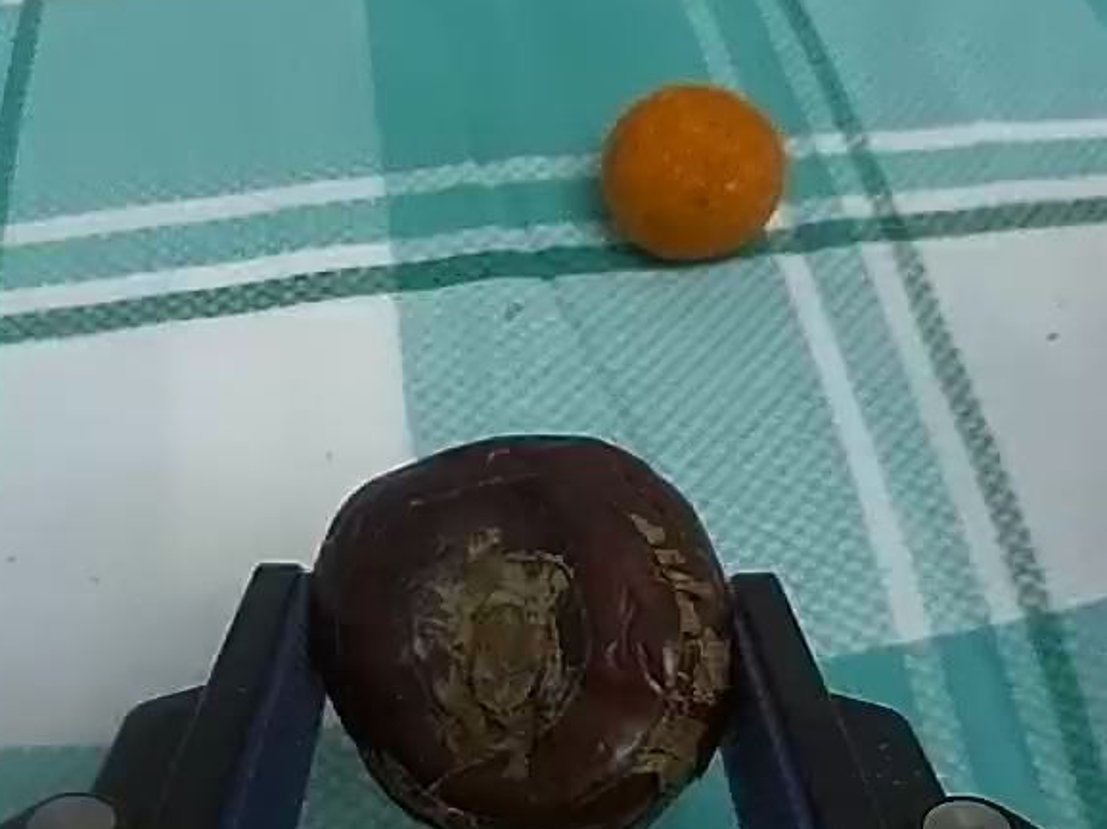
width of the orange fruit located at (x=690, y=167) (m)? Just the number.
0.032
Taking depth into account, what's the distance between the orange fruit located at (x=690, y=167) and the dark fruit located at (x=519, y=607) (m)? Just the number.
0.109
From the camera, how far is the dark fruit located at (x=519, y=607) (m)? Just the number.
0.105
